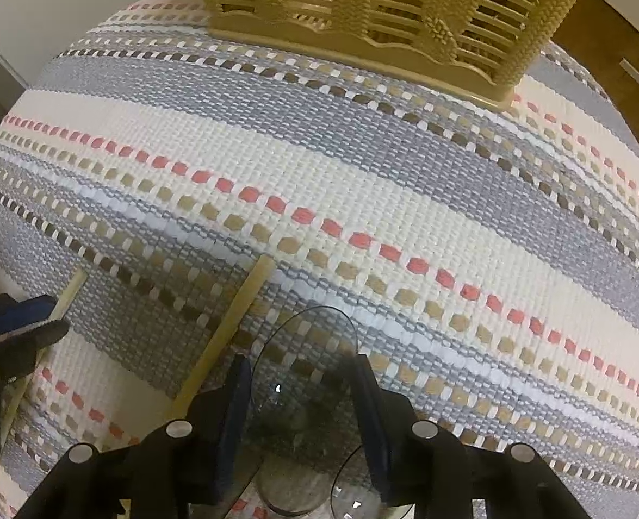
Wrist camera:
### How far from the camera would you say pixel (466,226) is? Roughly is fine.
about 13 centimeters

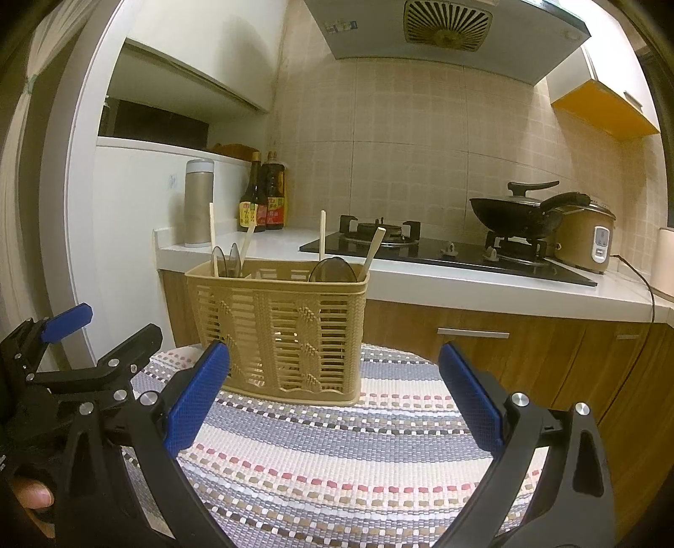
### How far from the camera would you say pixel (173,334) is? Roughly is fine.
about 59 centimeters

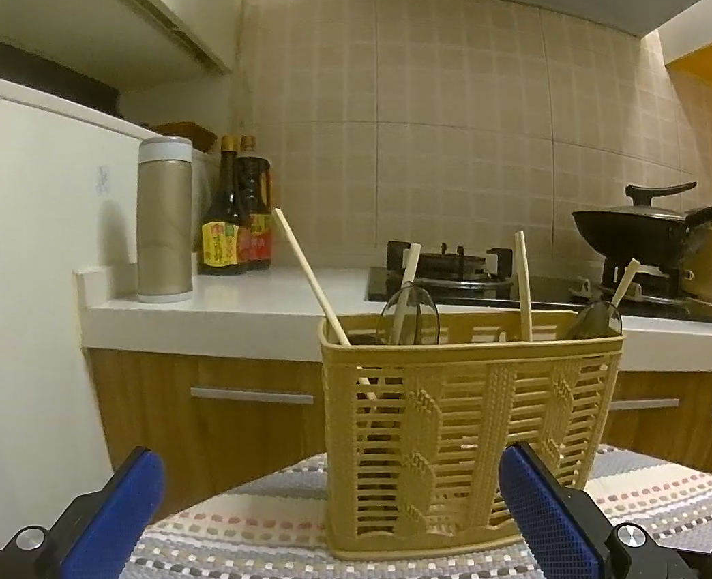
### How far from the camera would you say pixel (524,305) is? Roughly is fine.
about 27 centimeters

